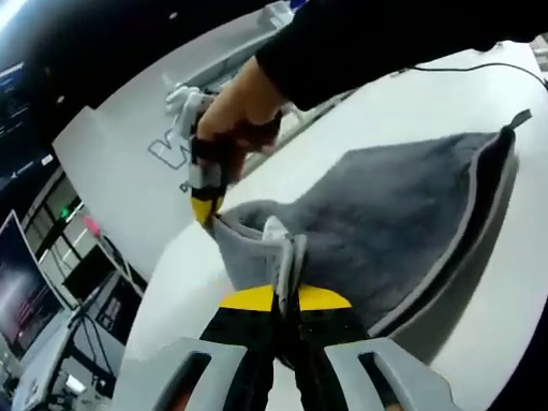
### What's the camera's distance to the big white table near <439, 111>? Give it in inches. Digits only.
12.2

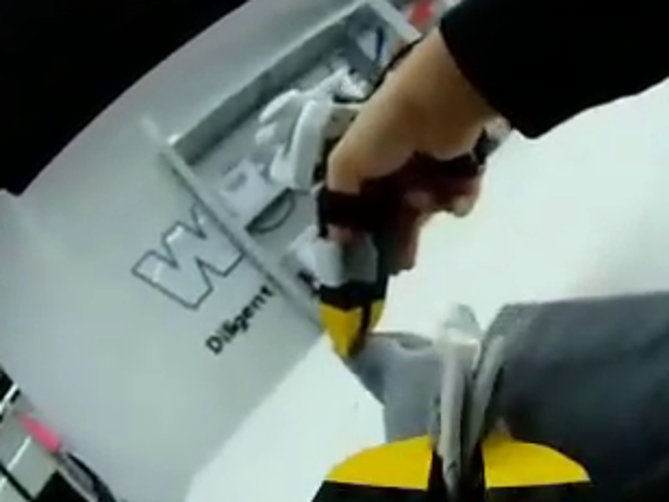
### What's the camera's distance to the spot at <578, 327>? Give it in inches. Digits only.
11.7

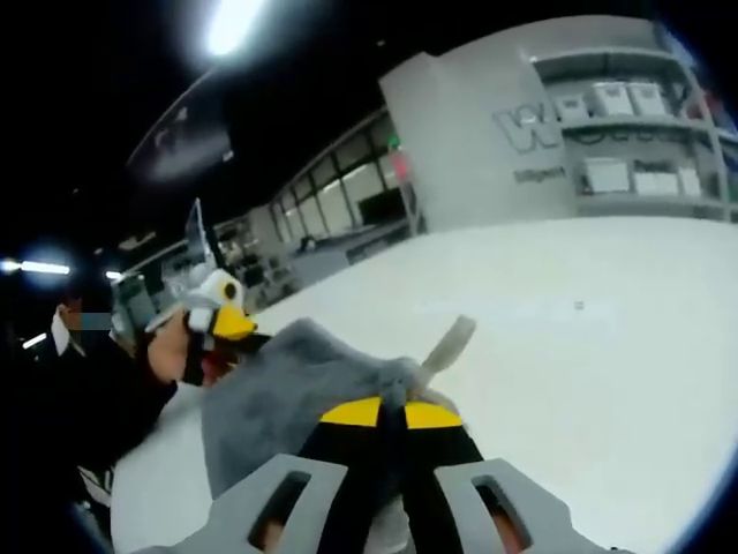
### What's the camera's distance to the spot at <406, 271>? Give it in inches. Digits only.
22.6

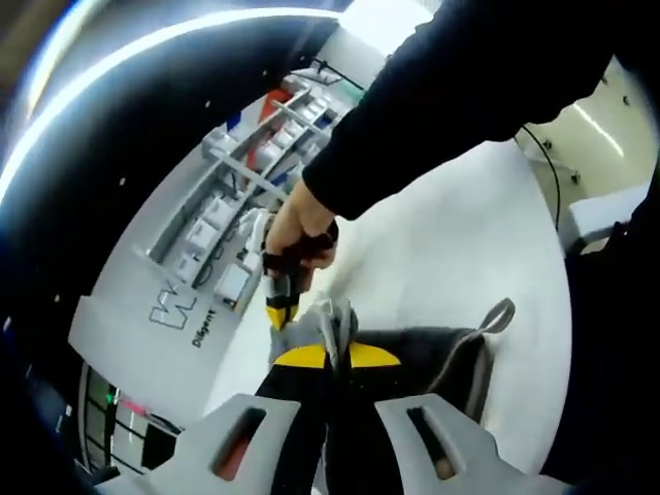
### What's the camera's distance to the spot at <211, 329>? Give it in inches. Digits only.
87.8

